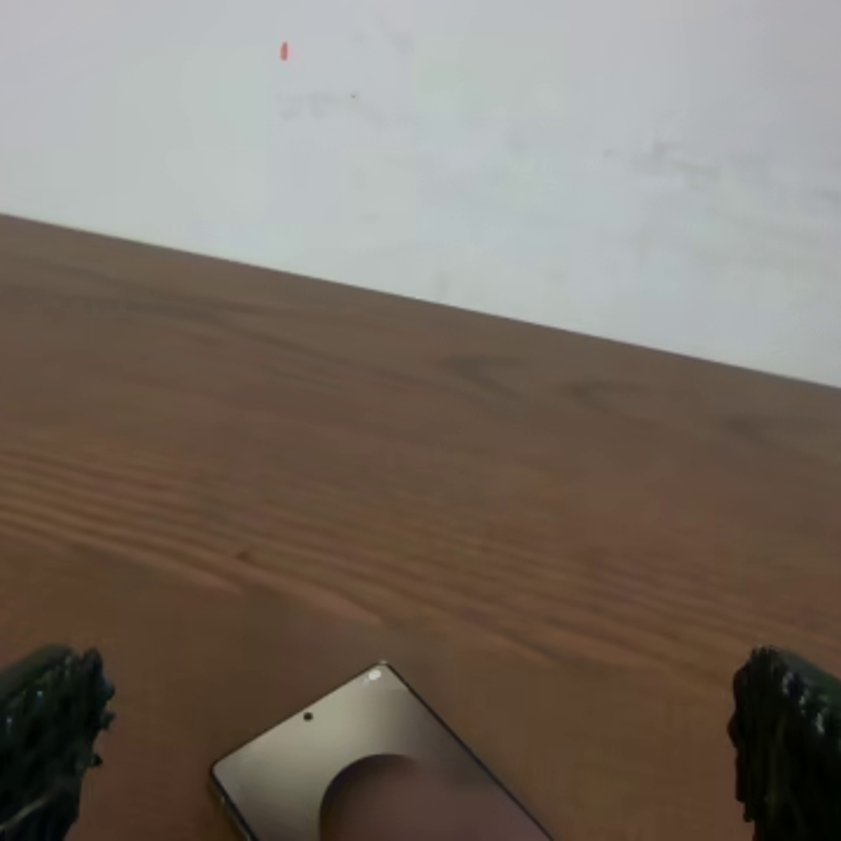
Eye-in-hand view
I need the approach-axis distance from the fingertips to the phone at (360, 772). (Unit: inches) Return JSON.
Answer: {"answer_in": 4.1}
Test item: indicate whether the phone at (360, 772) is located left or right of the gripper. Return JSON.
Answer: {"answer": "left"}
